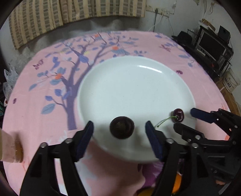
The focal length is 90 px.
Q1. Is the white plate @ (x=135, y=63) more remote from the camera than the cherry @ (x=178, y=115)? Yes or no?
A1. Yes.

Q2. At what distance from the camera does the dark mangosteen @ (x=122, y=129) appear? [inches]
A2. 5.2 in.

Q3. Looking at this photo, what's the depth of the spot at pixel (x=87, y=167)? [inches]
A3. 4.7 in.

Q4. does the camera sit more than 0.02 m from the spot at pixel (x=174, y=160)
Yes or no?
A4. Yes.

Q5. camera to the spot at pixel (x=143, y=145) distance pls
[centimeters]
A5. 14.2 cm.

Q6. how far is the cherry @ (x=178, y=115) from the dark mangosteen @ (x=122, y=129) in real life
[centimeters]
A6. 11.5 cm.

